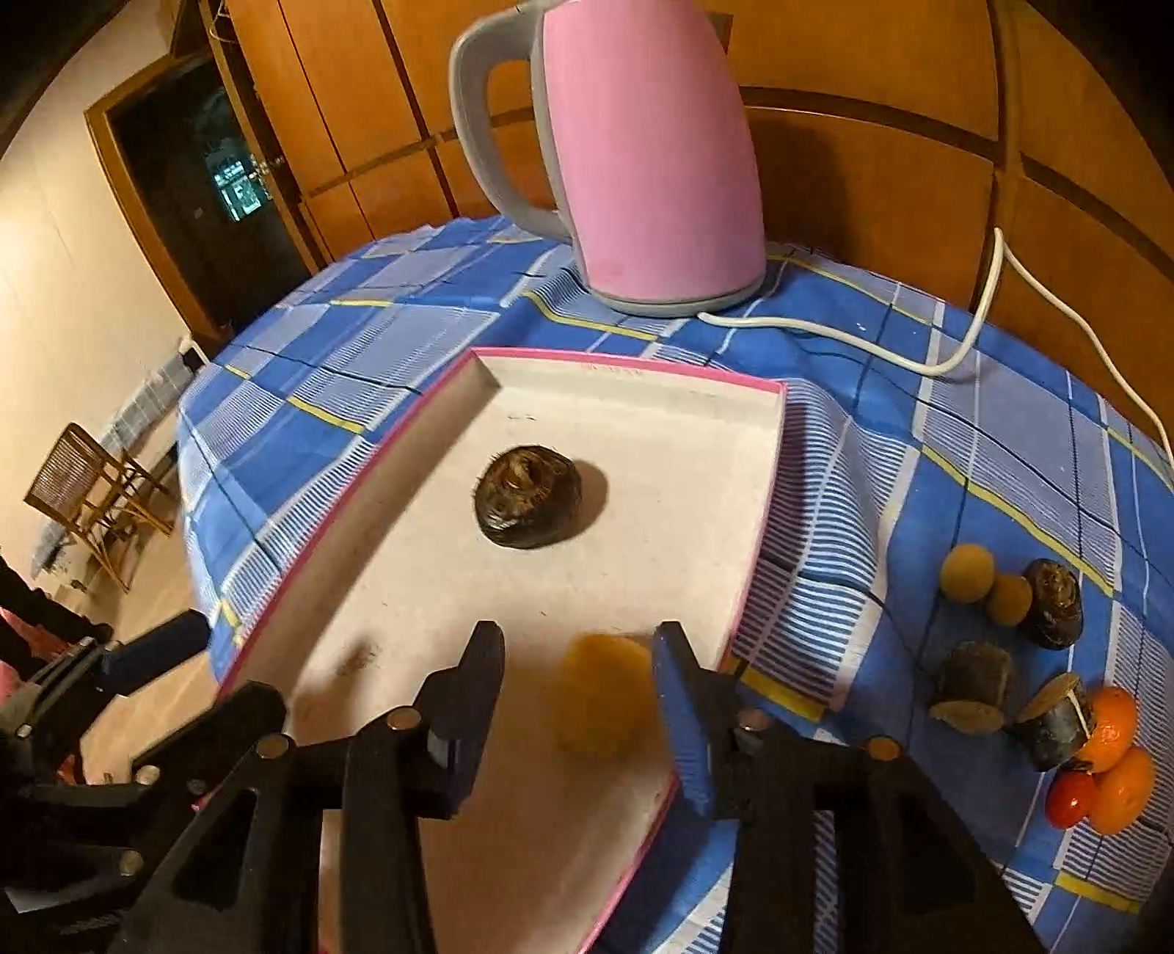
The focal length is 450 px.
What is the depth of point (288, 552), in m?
0.236
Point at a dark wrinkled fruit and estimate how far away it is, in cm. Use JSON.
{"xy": [527, 494], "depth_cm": 18.8}
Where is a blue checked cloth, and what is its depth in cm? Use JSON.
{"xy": [899, 465], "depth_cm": 18.2}
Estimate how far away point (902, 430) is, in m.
0.193
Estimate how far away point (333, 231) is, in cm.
95.9
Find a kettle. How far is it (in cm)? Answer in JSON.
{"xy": [646, 144], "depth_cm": 19.8}
